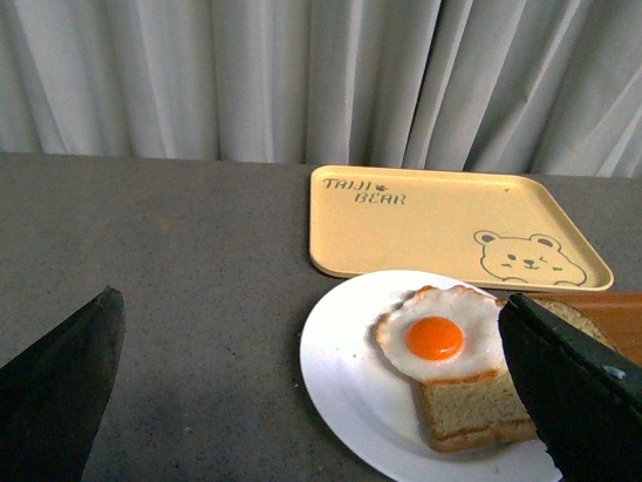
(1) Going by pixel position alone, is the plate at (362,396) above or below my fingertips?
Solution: below
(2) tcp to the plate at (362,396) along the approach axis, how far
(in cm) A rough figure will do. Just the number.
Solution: 16
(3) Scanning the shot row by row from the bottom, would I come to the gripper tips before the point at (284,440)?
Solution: no
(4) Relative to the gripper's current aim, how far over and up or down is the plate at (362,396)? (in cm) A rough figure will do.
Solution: right by 6, down by 23
